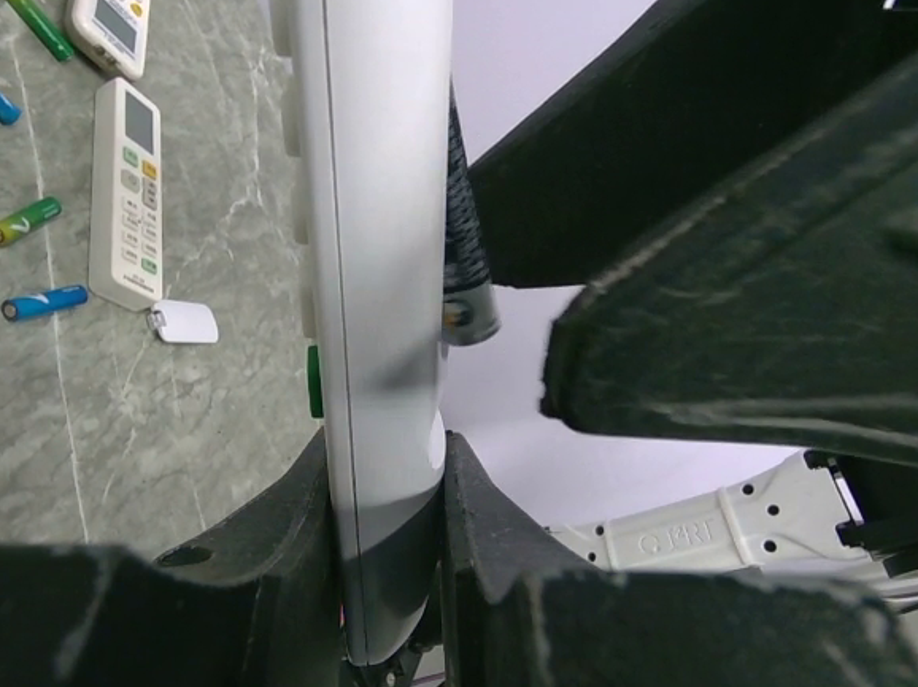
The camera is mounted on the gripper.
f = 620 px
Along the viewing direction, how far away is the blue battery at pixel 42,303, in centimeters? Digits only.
29.1

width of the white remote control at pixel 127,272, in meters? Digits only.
0.039

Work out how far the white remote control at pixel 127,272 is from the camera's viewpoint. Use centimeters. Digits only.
33.5

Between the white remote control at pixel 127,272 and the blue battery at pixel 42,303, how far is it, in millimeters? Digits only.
53

